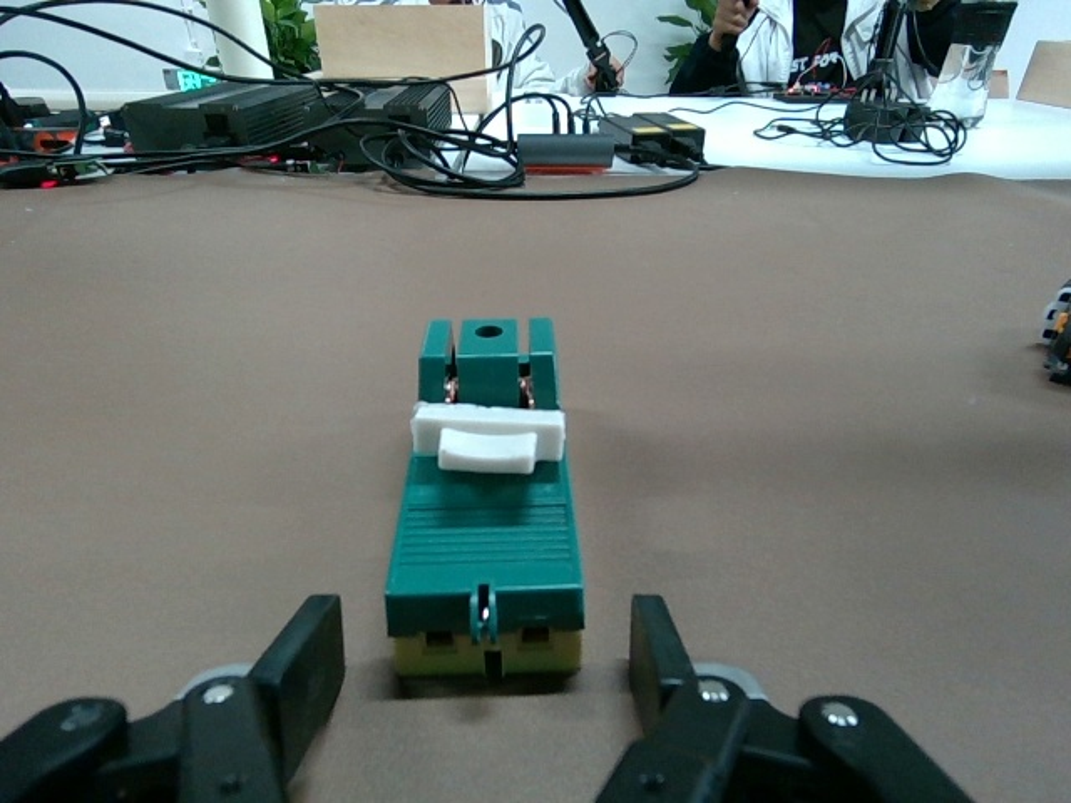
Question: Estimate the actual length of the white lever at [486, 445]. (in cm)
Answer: 3.8 cm

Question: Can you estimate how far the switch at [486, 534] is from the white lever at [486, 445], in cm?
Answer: 2.1 cm

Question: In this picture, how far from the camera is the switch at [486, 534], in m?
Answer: 0.151 m

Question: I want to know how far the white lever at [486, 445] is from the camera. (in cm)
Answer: 15.6 cm

